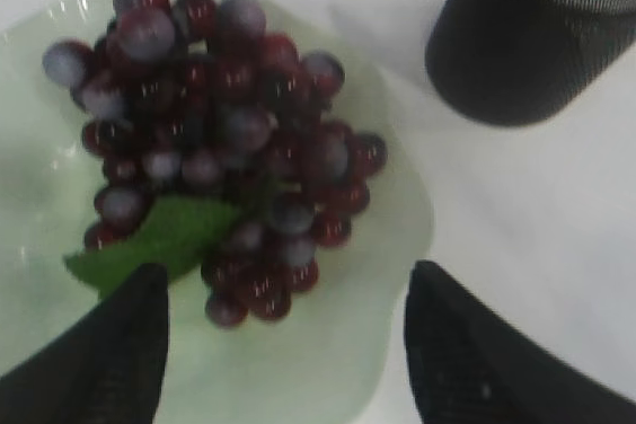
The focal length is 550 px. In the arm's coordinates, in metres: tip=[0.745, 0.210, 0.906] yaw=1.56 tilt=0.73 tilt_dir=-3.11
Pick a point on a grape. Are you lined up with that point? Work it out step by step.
Grape: pixel (68, 60)
Where the gripper would land if lowered straight down: (291, 335)
Offset right in the image ≈ -0.078 m
Offset up in the image ≈ 0.087 m
Image right, in the arm's axes = (cos(yaw), sin(yaw)) = (cos(1.56), sin(1.56)) = (0.011, 1.000)
Image up, in the arm's axes = (-sin(yaw), cos(yaw)) = (-1.000, 0.011)
Move = offset right × image right + offset up × image up = -0.078 × (0.011, 1.000) + 0.087 × (-1.000, 0.011) = (-0.088, -0.077) m
Target = tip + move = (0.745, 0.210) + (-0.088, -0.077) = (0.657, 0.133) m
Distance to move = √((-0.088)² + (-0.077)²) = 0.117 m
Lined up (within 0.02 m)? 0.117 ≥ 0.02, so no
